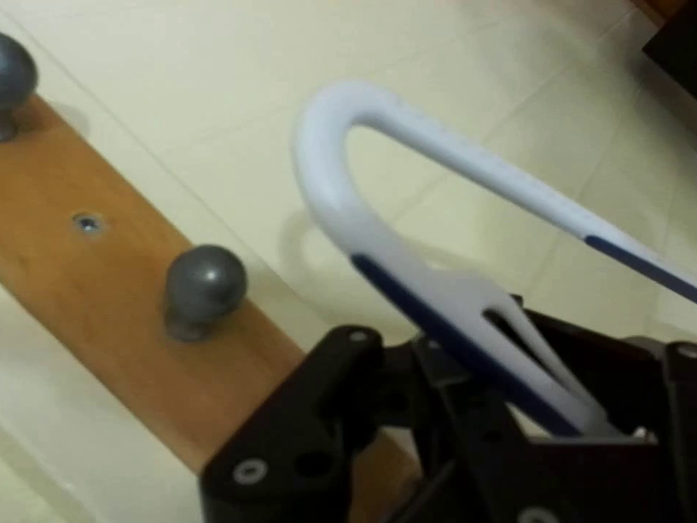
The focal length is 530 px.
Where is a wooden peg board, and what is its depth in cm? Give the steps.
Position in the image: (15, 186)
Edge pixels: (29, 311), (141, 195)
Span in the image = sqrt((141 - 29)^2 + (311 - 195)^2) = 161 px
Real span: about 4.7 cm
Depth = focal length * real span / span in the image = 530 * 4.7 / 161 = 15.5 cm
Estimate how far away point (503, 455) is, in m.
0.082
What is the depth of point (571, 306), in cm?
33.9
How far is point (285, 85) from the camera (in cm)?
31.6
